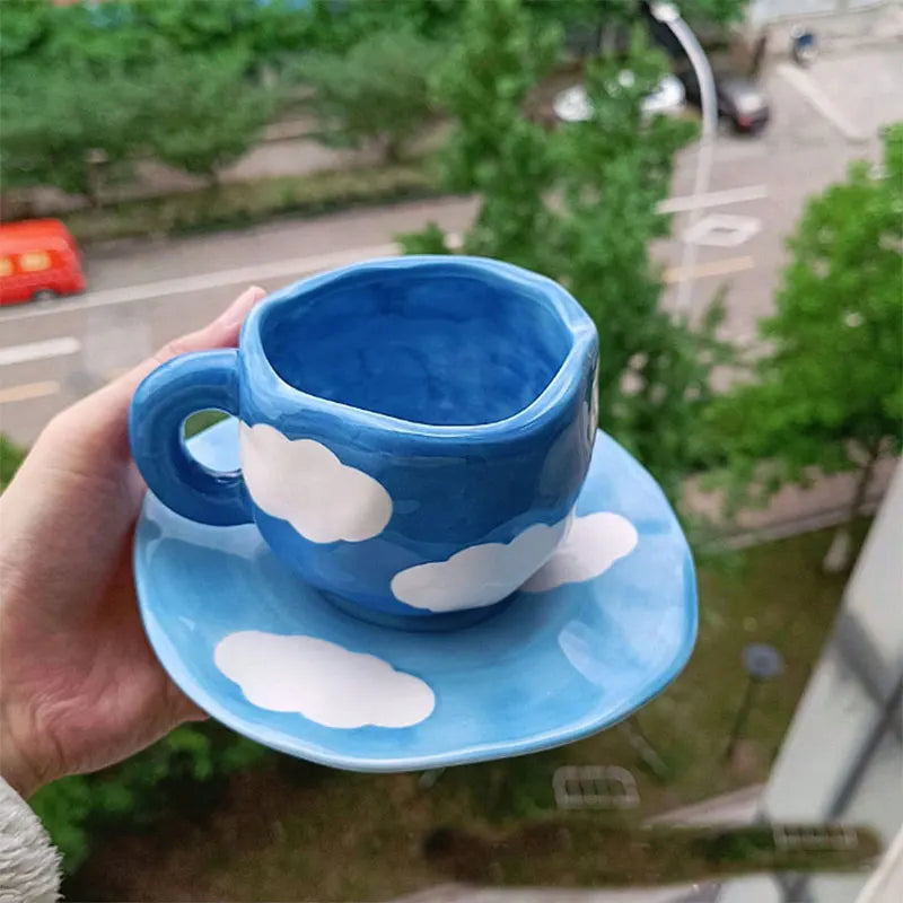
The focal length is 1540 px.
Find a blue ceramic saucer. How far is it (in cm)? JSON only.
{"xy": [437, 673], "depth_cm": 40.4}
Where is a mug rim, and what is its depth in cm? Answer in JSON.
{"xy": [414, 427], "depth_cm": 36.9}
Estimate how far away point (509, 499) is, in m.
0.382
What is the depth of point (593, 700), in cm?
39.3
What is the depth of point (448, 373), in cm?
45.6
